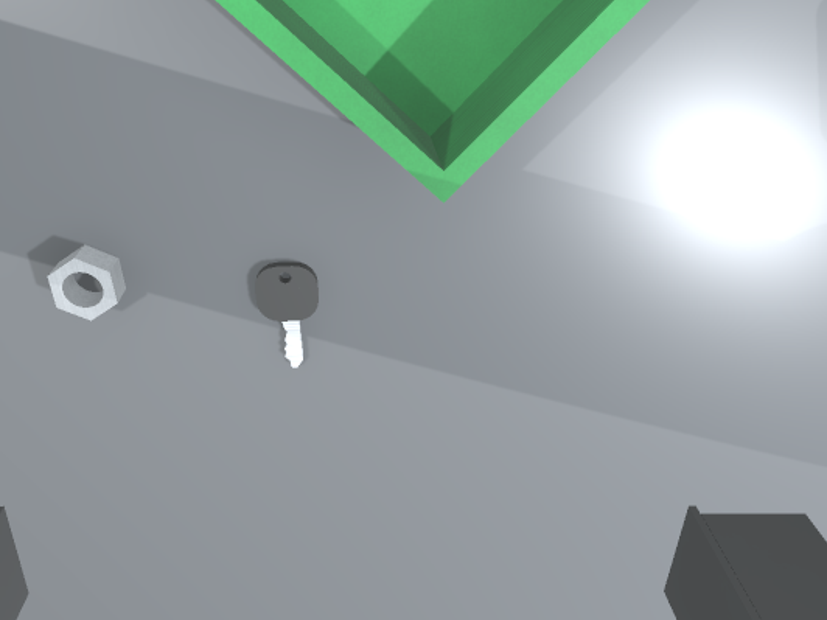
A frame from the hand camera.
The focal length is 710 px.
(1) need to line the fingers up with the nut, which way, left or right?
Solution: Left, judging by the image.
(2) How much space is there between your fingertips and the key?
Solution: It measures 0.152 m.
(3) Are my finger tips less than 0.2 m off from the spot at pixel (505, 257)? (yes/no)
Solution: yes
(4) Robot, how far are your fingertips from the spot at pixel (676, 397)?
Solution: I'd put it at 0.210 m.
